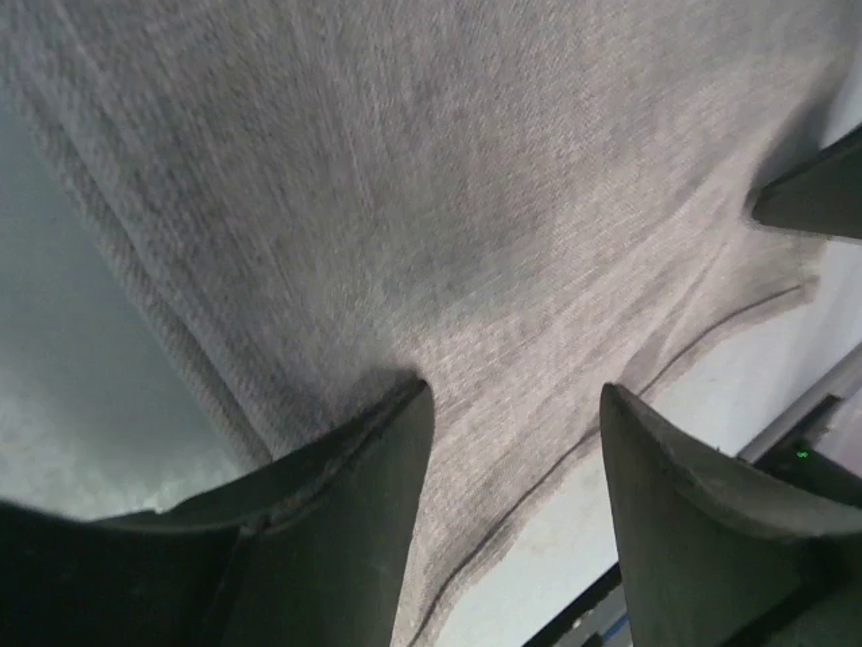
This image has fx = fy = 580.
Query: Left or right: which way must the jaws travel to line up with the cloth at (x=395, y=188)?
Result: Left, judging by the image.
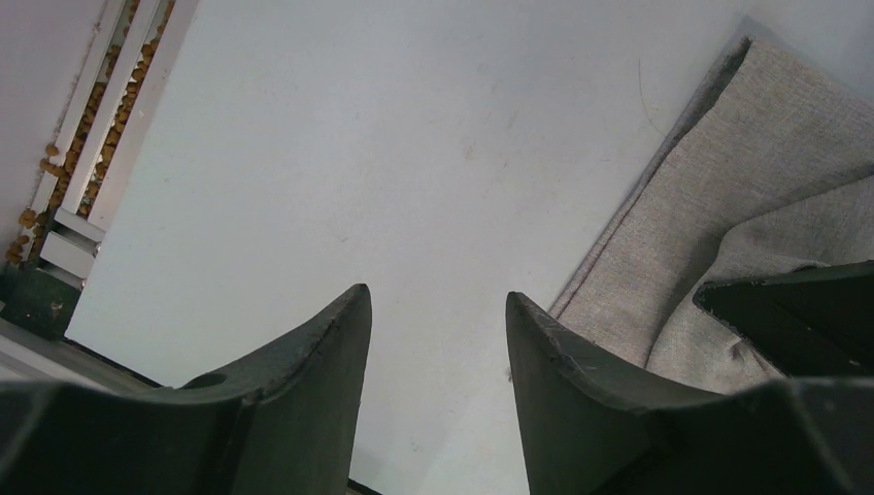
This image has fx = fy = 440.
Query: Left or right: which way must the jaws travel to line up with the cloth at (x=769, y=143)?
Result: Right, judging by the image.
